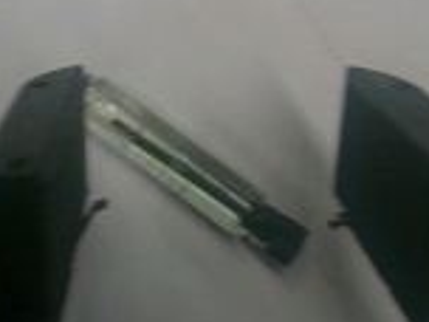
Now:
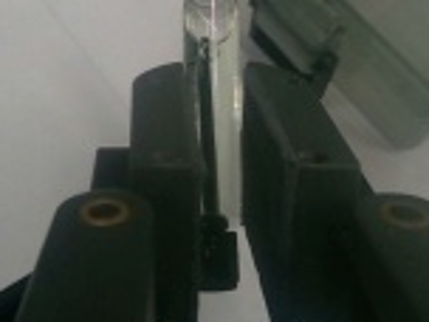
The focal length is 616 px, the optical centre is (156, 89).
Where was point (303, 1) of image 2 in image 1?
out of view
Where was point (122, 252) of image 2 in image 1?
on the gripper
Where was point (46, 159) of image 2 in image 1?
[227, 126]
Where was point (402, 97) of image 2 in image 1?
out of view
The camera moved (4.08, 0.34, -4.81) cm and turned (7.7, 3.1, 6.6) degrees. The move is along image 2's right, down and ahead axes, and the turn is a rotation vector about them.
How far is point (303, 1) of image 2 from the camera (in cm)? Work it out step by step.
Same point in image 1: out of view, so can't triangulate
Depth ≈ 14.2 cm
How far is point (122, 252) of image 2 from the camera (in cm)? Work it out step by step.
Same point in image 1: it moves with the camera, so can't triangulate
Depth ≈ 6.5 cm
